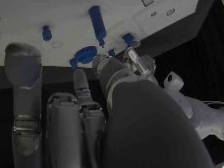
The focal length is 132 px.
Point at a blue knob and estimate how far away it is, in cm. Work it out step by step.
Pixel: (85, 56)
Edges: (70, 63), (96, 50)
Span in pixels = sqrt((96 - 70)^2 + (63 - 50)^2) = 29 px
Actual span ≈ 7.7 cm
Depth = focal length * actual span / span in pixels = 132 * 7.7 / 29 = 35.0 cm
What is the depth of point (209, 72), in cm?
120.7
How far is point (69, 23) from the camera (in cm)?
18.1
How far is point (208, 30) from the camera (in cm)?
115.2
